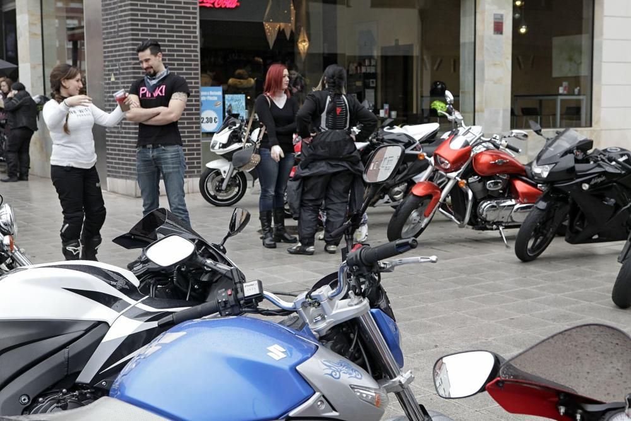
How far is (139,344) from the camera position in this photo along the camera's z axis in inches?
110

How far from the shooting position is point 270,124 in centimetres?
841

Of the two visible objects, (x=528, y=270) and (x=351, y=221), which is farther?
(x=528, y=270)

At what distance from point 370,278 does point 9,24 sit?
16544 mm

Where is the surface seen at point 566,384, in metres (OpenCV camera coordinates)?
(0.50, 0.35, 1.66)

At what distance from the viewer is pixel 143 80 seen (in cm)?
759

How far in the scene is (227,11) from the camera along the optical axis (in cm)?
1366

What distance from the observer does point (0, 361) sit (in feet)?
9.28

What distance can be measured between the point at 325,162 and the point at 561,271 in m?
2.37

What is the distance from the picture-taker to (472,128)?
870 cm

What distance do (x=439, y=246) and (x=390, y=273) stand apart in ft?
5.23

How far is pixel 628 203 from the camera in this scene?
7410mm

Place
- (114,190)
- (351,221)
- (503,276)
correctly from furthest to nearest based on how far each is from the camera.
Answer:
(114,190) → (503,276) → (351,221)

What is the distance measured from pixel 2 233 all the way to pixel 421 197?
4.52 meters

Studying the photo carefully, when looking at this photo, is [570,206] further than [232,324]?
Yes

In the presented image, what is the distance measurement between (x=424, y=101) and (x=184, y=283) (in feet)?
42.2

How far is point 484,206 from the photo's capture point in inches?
330

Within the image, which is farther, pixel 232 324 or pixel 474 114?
pixel 474 114

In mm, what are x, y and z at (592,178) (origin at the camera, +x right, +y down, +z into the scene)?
(2444, -279, 7297)

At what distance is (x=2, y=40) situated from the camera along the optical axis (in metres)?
17.3

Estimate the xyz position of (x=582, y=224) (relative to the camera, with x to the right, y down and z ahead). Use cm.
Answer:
(242, 13, 749)

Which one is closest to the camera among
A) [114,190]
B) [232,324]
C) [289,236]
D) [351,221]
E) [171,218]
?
[232,324]

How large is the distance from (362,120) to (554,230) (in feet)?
6.81
